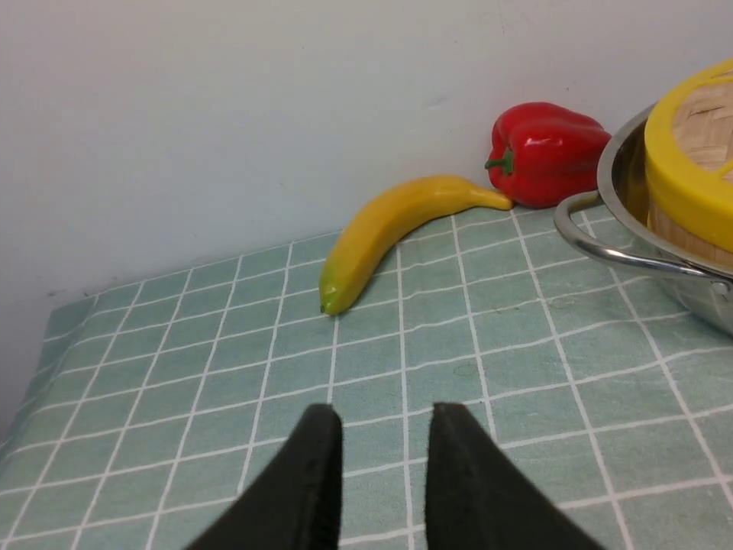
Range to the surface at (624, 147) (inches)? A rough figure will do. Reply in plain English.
The distance between the lens and the surface at (624, 147) is 17 in.
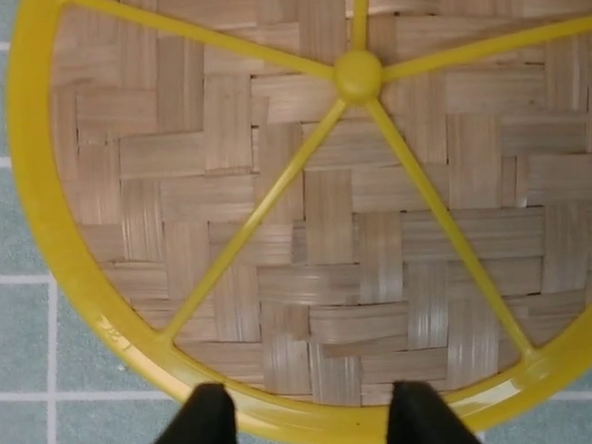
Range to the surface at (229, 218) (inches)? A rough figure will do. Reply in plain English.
The distance between the lens and the surface at (229, 218) is 9 in.
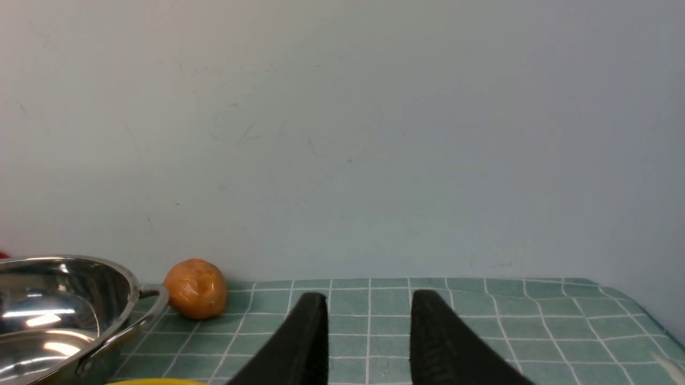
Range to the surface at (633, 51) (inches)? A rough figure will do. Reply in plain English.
The distance between the lens and the surface at (633, 51) is 20 in.
